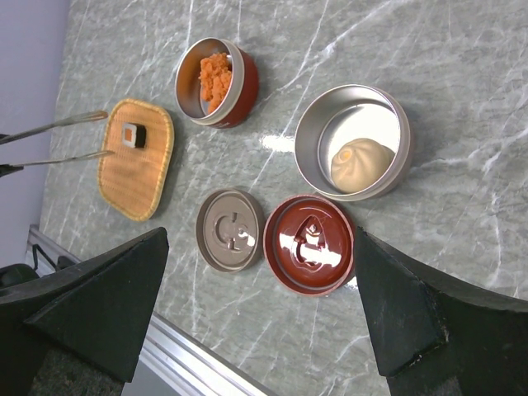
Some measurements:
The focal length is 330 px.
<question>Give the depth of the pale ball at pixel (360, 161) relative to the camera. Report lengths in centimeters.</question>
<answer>30.7cm from the camera.</answer>
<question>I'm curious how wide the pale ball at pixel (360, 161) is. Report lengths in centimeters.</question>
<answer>About 5.9cm.</answer>
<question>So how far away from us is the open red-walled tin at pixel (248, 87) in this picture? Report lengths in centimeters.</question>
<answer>Around 41.8cm.</answer>
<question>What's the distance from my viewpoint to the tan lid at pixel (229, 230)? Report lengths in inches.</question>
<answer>Depth: 18.1in.</answer>
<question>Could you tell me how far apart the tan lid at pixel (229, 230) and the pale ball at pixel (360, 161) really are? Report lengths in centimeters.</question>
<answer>Roughly 22.4cm.</answer>
